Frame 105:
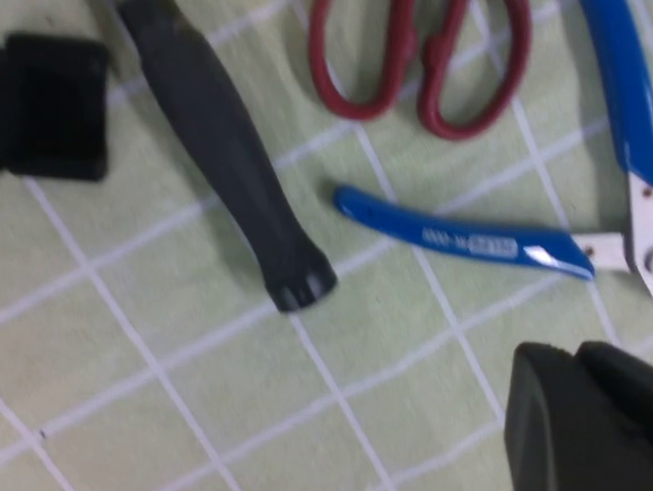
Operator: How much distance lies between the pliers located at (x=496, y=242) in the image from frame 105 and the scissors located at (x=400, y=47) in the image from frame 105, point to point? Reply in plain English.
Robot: Close to 7.0 cm.
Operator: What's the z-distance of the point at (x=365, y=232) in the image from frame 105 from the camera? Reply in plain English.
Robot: The camera is 22.9 cm from the point at (x=365, y=232) in the image from frame 105.
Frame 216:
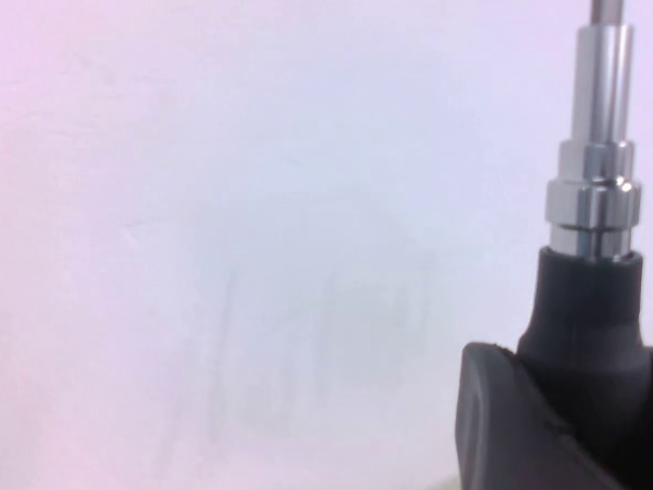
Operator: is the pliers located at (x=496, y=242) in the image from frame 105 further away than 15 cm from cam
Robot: yep
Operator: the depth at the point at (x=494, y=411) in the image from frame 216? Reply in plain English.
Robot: 8.5 cm from the camera.
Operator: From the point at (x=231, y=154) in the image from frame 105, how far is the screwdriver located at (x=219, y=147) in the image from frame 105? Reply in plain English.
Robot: It's about 0.4 cm.
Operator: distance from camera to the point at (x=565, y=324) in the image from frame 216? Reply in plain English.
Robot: Somewhere near 9.8 cm.
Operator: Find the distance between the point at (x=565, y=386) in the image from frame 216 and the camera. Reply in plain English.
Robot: It's roughly 9.8 cm from the lens.
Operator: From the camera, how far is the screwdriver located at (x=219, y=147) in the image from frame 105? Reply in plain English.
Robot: About 19.5 cm from the camera.
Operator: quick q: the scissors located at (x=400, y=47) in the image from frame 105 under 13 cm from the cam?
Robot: nope
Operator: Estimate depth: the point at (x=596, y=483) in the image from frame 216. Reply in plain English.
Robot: Estimated at 6.7 cm.
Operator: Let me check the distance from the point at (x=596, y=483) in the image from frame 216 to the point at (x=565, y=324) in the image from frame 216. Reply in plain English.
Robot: Close to 3.4 cm.
